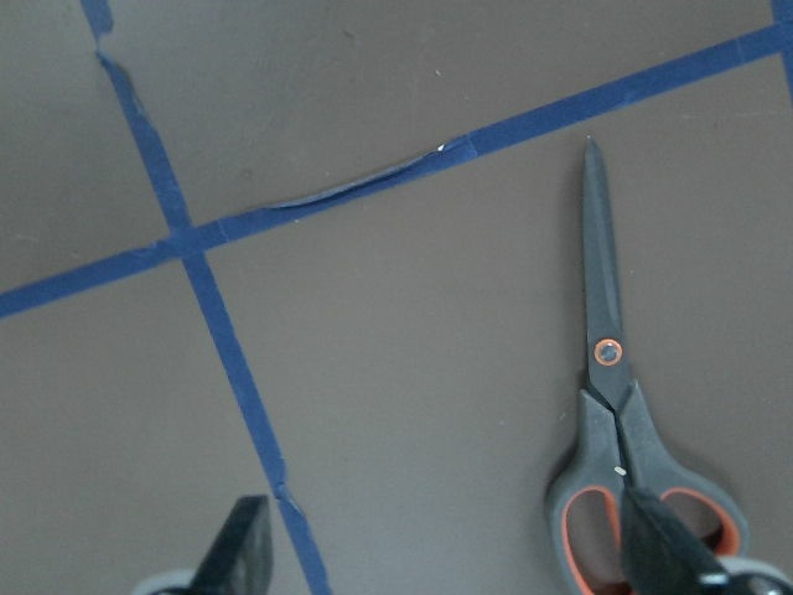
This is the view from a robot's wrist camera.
The fingertips would draw even with the scissors after a forward move of 7.2 centimetres.
Seen from the wrist camera, the scissors are offset from the fingertips by 7.7 centimetres right.
